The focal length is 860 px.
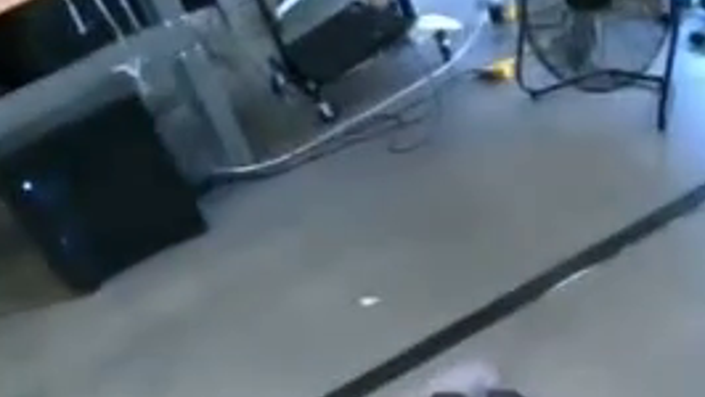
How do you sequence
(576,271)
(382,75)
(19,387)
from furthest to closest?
(382,75) > (19,387) > (576,271)

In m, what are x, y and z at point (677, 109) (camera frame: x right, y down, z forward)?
(0.885, -0.240, 2.327)

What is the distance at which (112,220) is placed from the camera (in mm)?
2677

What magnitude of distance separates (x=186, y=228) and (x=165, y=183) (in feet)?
0.503

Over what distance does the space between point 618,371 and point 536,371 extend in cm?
16.2

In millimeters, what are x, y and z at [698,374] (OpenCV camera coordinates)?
(611, 310, 1460)

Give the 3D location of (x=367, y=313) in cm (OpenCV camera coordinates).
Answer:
(3.6, 27.2, 200.2)

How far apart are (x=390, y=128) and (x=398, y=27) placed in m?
0.573

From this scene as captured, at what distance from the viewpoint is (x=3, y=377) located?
93.89 inches

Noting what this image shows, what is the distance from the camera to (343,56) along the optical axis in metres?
3.300

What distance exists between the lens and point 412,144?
8.968 ft

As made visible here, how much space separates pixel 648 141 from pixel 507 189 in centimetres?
38.2

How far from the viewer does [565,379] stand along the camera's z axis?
5.151 feet

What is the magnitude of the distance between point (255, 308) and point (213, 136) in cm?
108.3

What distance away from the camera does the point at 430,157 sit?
2.609 meters

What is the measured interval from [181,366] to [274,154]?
1.119 m

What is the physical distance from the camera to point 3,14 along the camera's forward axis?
290.1 cm

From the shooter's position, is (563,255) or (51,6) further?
(51,6)

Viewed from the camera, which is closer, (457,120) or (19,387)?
(19,387)

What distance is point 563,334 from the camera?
1.689m

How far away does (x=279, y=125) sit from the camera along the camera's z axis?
326.7 cm

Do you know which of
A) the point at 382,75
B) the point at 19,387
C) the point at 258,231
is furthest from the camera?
the point at 382,75

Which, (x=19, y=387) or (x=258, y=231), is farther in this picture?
(x=258, y=231)
